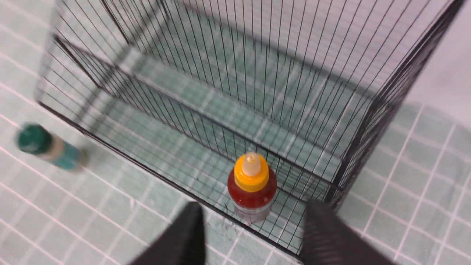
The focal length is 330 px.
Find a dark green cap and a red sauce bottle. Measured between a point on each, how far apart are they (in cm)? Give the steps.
Dark green cap: at (35, 137), depth ≈ 40.8 cm
Red sauce bottle: at (252, 179), depth ≈ 30.8 cm
Difference in the image plane ≈ 26.4 cm
Depth difference = 40.8 - 30.8 = 10.0 cm
Total distance = sqrt(difference in the image plane^2 + depth difference^2) = sqrt(26.4^2 + 10.0^2) = 28.2 cm
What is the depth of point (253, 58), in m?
0.514
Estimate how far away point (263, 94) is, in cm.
49.8
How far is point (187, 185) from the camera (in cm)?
46.3
